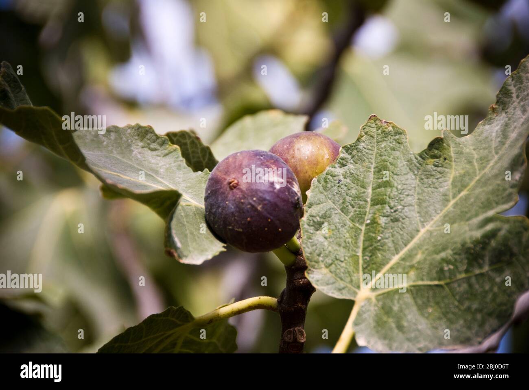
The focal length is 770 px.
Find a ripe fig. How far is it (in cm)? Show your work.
Position in the image: (253, 200)
Edges: (232, 154), (275, 248)
Size in the image = √((275 - 232)² + (248 - 154)²) = 103 px
True size ≈ 4.7 cm
Depth = focal length × true size / size in the image = 770 × 4.7 / 103 = 35.1 cm
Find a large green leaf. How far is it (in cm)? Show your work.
Position in the image: (174, 335)
Edges: (100, 348), (236, 332)
Size in the image = √((236 - 100)² + (348 - 332)²) = 137 px
True size ≈ 6.9 cm
Depth = focal length × true size / size in the image = 770 × 6.9 / 137 = 38.8 cm
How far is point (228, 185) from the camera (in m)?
0.348
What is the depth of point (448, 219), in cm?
35.4
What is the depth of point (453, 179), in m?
0.358
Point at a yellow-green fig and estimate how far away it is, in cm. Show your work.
Position in the image: (307, 155)
Edges: (269, 150), (337, 157)
Size in the image = √((337 - 269)² + (157 - 150)²) = 68 px
True size ≈ 3.4 cm
Depth = focal length × true size / size in the image = 770 × 3.4 / 68 = 38.5 cm
